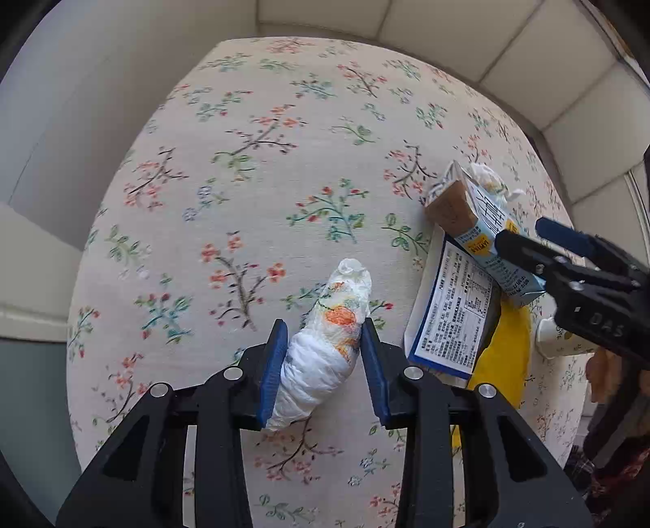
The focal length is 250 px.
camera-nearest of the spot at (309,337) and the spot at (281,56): The spot at (309,337).
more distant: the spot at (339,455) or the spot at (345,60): The spot at (345,60).
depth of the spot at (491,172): 0.172 m.
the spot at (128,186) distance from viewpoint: 0.141 m.
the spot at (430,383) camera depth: 0.069 m.
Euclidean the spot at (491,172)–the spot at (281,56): 0.241 m.
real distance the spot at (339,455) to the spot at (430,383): 0.104 m.
